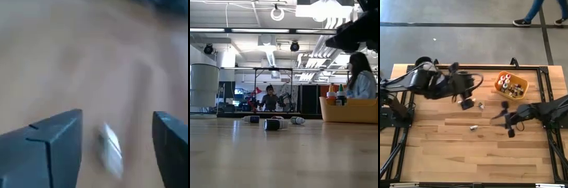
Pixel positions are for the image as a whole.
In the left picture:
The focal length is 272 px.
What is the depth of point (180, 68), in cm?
42.6
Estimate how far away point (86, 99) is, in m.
0.334
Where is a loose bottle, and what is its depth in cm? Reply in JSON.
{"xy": [109, 149], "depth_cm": 28.6}
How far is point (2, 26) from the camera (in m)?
0.408
